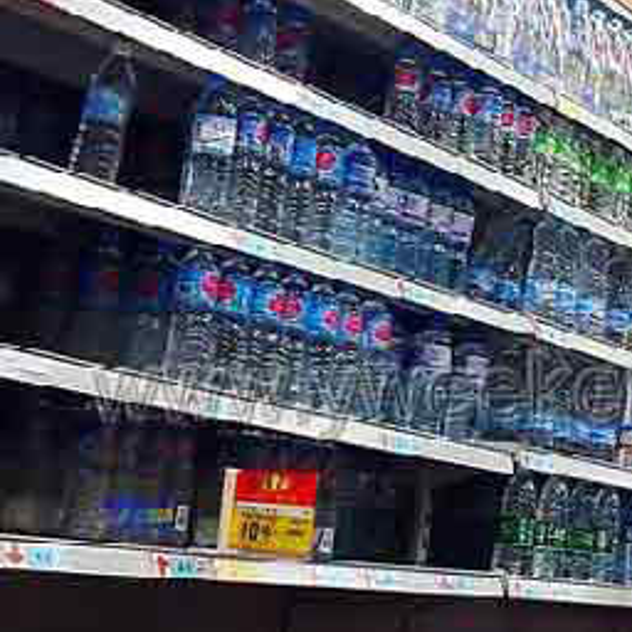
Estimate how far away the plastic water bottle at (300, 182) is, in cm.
370.7
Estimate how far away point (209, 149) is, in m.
3.447
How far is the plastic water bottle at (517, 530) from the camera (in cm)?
438.9
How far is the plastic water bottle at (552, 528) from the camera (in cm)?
456.6
